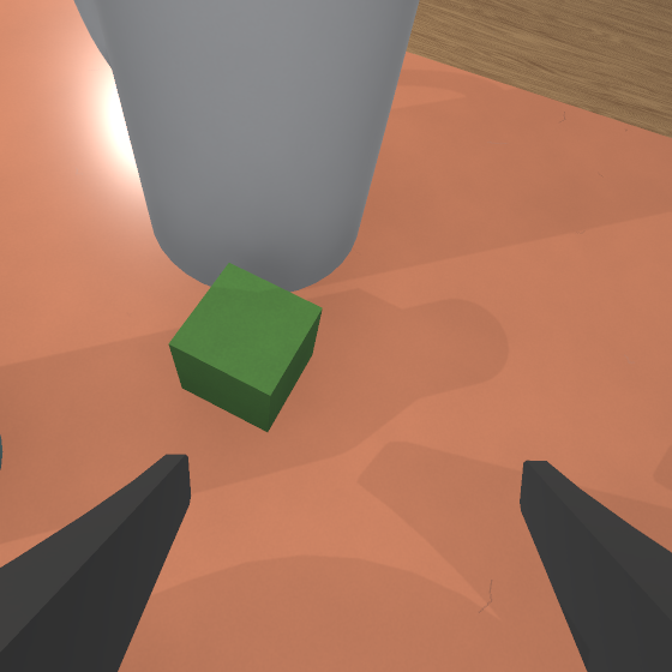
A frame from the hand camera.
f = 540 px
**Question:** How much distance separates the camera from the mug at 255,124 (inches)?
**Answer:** 4.8 in

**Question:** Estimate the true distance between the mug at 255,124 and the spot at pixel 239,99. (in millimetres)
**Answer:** 7 mm

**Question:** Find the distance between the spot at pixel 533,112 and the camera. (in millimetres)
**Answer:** 252 mm

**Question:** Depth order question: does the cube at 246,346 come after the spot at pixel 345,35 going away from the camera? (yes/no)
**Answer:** Yes

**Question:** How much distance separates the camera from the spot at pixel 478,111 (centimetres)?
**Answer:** 24.7 cm

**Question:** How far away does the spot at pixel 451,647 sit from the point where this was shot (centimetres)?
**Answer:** 14.3 cm

